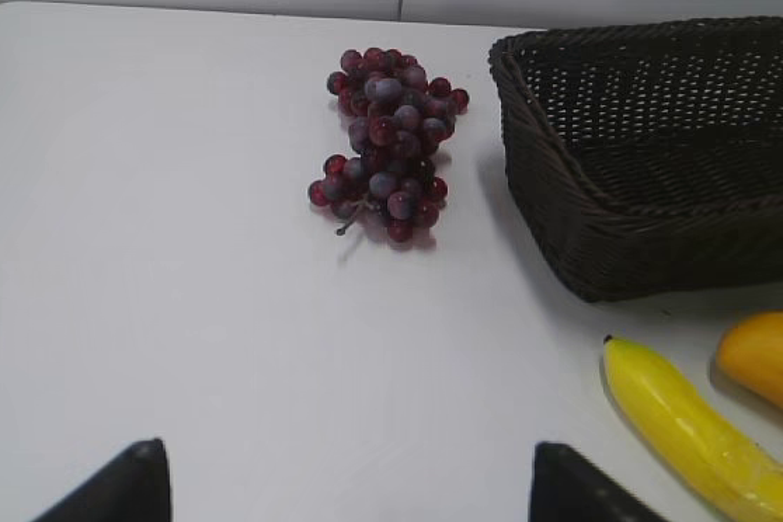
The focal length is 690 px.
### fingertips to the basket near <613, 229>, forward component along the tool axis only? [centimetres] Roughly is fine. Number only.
24

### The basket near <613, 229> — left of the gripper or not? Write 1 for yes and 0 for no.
0

